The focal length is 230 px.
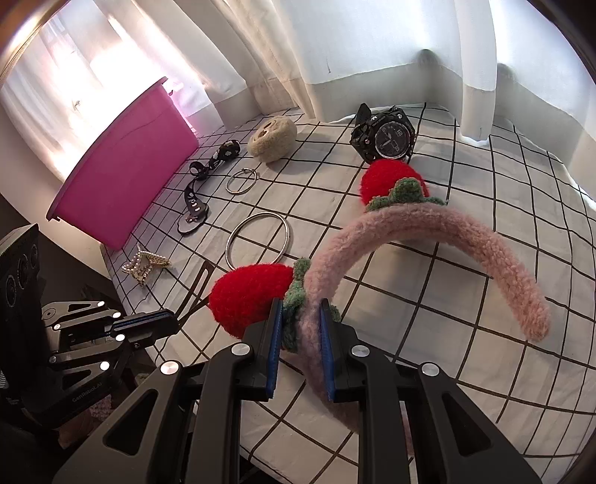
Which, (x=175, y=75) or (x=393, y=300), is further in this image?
(x=175, y=75)

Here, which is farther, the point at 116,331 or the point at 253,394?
the point at 116,331

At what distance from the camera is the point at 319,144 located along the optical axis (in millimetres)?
267

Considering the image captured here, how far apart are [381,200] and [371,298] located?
0.224 feet

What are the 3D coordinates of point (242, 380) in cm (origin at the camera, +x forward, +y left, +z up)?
(6.6, 1.9, -4.2)

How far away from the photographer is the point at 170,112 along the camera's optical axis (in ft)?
1.116

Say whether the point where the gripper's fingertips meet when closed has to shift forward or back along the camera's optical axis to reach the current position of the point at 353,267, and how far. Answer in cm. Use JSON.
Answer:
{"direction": "forward", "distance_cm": 4.3}

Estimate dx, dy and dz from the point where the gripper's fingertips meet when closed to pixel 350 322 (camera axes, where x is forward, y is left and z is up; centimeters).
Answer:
(2.4, -3.5, -1.1)

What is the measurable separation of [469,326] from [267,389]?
13.6 cm

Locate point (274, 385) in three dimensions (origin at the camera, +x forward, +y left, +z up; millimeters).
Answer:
(70, 8, -46)

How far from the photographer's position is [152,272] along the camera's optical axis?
10.84 inches

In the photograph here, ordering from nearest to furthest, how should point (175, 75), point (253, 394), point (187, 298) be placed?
1. point (253, 394)
2. point (187, 298)
3. point (175, 75)

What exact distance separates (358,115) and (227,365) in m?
0.298

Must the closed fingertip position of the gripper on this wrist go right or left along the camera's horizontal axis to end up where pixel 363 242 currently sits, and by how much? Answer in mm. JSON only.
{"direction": "right", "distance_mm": 37}

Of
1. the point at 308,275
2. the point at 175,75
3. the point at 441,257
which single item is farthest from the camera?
the point at 175,75

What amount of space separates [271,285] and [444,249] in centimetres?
13.0

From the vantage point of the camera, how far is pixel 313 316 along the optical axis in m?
0.111

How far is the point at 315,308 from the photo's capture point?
11.3 centimetres

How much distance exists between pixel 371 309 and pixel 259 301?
0.258 ft

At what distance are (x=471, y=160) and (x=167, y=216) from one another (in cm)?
43.0

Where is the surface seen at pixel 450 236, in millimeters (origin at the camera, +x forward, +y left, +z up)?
(124, -97, 11)

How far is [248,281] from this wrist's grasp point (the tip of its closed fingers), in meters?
0.037

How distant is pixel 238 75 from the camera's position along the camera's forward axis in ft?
1.052

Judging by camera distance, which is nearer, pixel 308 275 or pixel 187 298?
pixel 308 275

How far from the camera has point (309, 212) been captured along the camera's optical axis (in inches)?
8.55

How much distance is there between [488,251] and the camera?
0.359 feet

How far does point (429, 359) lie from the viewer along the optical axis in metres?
0.120
